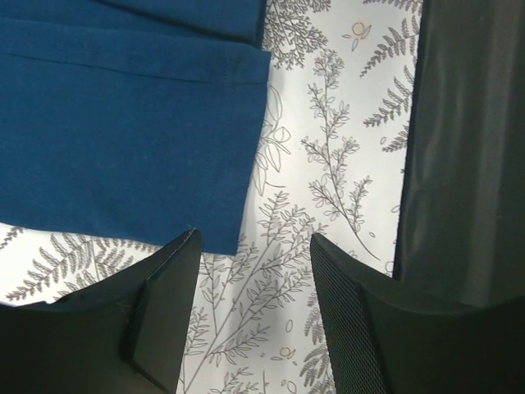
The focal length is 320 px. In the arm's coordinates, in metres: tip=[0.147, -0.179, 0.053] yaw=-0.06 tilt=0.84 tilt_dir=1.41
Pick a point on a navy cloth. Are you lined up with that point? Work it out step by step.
Navy cloth: pixel (134, 98)
Going straight down, the gripper lands at: (246, 227)
Gap right in the image ≈ -0.061 m
Gap up in the image ≈ 0.071 m
Image right, in the arm's axes = (cos(yaw), sin(yaw)) = (cos(-0.06), sin(-0.06)) = (0.998, -0.060)
Image up, in the arm's axes = (-sin(yaw), cos(yaw)) = (0.060, 0.998)
Move = gap right × image right + gap up × image up = -0.061 × (0.998, -0.060) + 0.071 × (0.060, 0.998) = (-0.057, 0.075) m
Target = tip + move = (0.147, -0.179) + (-0.057, 0.075) = (0.090, -0.104) m
Distance to move = √((-0.057)² + 0.075²) = 0.094 m
Lined up (within 0.02 m)? 0.094 ≥ 0.02, so no
